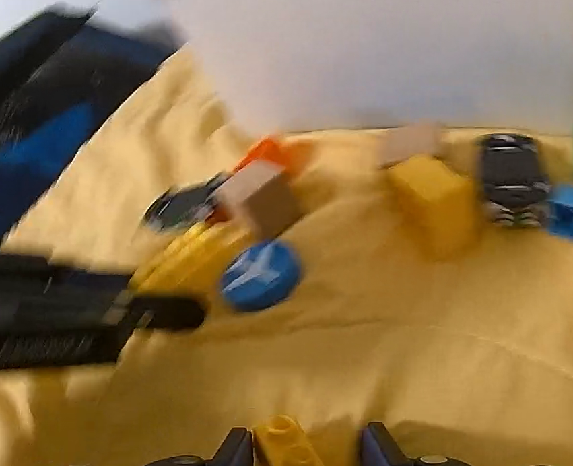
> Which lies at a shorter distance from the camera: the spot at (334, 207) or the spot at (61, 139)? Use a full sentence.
The nearer to the camera, of the spot at (334, 207) and the spot at (61, 139), is the spot at (334, 207).
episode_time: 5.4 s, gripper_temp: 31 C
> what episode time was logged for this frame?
5.4 s
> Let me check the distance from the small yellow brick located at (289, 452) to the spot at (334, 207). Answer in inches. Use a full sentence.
The segment joining the small yellow brick located at (289, 452) and the spot at (334, 207) has a length of 5.9 inches.
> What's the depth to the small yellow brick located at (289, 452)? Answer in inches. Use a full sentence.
The small yellow brick located at (289, 452) lies at roughly 5.1 inches from the camera.
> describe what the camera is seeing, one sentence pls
A black gripper is over a wrinkled yellow cloth scattered with small toys and blocks, including a round blue piece, toy cars and yellow bricks, with another dark arm-like object coming in from the left.
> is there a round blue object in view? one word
Yes
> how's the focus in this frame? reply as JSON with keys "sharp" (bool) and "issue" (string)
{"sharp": false, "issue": "blurry"}
